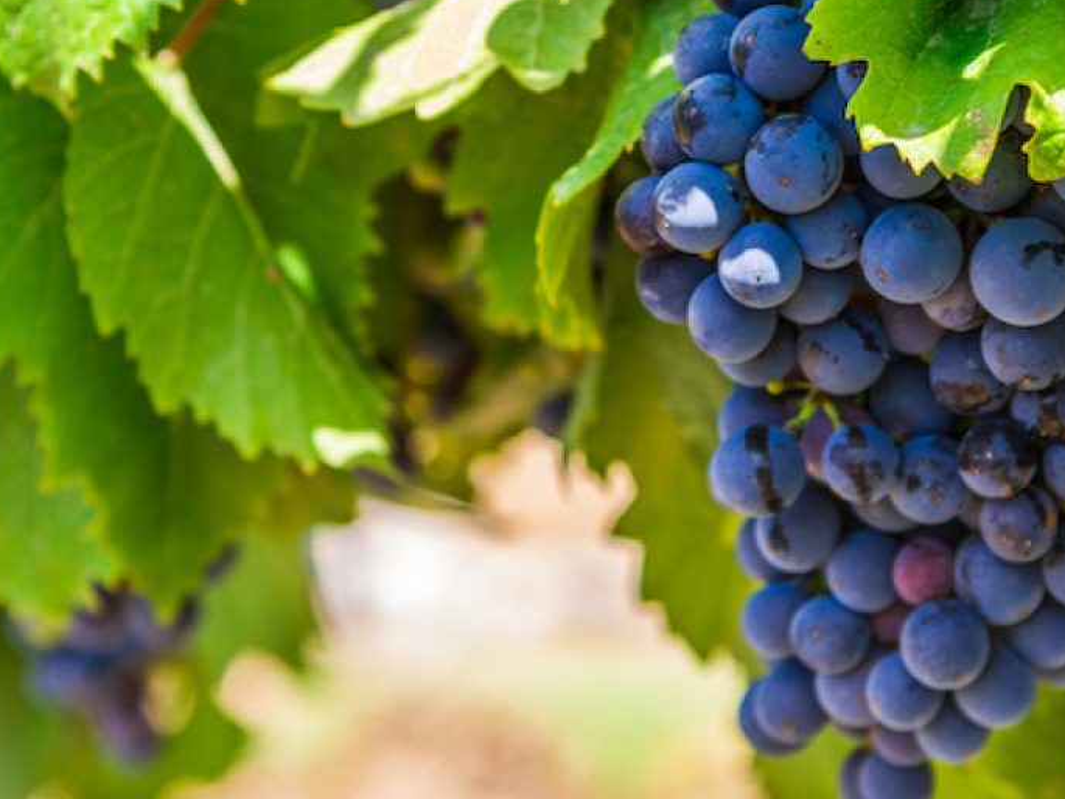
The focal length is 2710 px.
<question>Find the depth of the single grape at (1023, 272).
a. 8.6 inches b. 13.1 inches c. 20.1 inches d. 5.6 inches</question>
<answer>b</answer>
<question>What is the depth value of the green grape leaf at (47, 327)?
a. 7.9 inches b. 16.6 inches c. 11.5 inches d. 24.1 inches</question>
<answer>b</answer>
<question>Find the distance between the single grape at (1023, 272) and the point at (737, 300).
a. 0.4 inches b. 1.4 inches c. 0.8 inches</question>
<answer>b</answer>
<question>Please report the distance between the lens and the point at (876, 409).
a. 14.1 inches b. 8.7 inches</question>
<answer>a</answer>
<question>please estimate depth for the point at (737, 300)
a. 26.4 inches b. 13.6 inches</question>
<answer>b</answer>
<question>What's the range from the camera to the point at (457, 62)?
a. 14.7 inches b. 23.6 inches</question>
<answer>a</answer>
<question>what depth is the point at (622, 31) at
a. 15.0 inches b. 4.6 inches c. 8.3 inches d. 27.3 inches</question>
<answer>a</answer>
